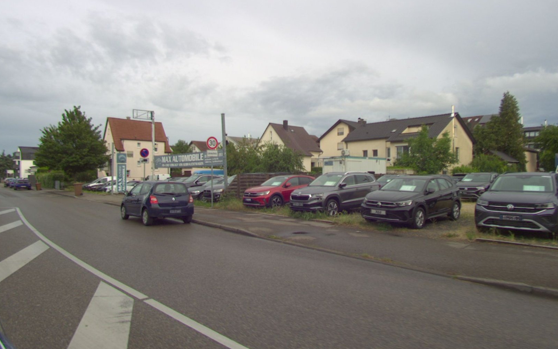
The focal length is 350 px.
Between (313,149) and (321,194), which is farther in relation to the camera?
(313,149)

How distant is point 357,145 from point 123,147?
34962mm

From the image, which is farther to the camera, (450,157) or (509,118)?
(509,118)

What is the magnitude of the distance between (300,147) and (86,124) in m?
29.6

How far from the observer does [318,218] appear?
39.1 feet

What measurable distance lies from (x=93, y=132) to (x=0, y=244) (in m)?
36.4

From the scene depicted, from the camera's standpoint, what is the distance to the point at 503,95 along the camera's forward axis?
53.4m

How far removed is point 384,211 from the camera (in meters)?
9.91

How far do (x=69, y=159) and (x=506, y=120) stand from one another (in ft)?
194

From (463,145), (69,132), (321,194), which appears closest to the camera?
(321,194)

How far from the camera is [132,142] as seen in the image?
53.7 metres

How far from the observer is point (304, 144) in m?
55.7

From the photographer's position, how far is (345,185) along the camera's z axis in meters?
12.9

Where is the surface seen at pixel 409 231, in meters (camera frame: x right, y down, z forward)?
(3.58, 1.51, 9.55)

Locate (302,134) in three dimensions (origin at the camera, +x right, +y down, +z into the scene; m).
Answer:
(4.00, -6.54, 58.19)

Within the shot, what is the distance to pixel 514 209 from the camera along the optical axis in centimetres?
821

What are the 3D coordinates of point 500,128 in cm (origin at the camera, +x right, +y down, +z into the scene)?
(3308, -660, 5209)

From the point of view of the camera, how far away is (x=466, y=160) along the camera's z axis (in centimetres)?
4482

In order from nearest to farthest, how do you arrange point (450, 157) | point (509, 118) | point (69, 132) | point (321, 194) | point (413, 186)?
point (413, 186)
point (321, 194)
point (450, 157)
point (69, 132)
point (509, 118)

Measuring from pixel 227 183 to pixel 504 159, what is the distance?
40.3 metres

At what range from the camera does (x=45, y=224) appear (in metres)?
11.4

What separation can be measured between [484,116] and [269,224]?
65974mm

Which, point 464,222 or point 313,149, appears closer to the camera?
point 464,222
